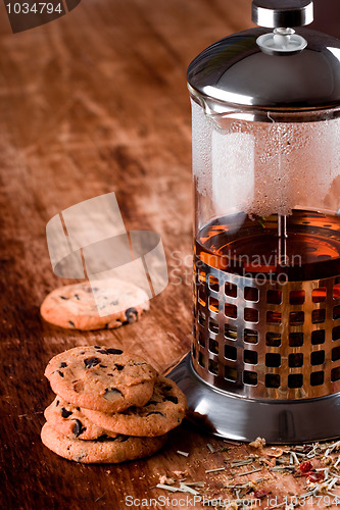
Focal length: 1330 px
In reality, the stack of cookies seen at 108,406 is 66 millimeters wide.
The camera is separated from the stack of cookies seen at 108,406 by 652 millimeters.
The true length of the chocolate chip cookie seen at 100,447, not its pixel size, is 58 millimeters.
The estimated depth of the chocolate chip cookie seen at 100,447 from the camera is 664 millimeters.
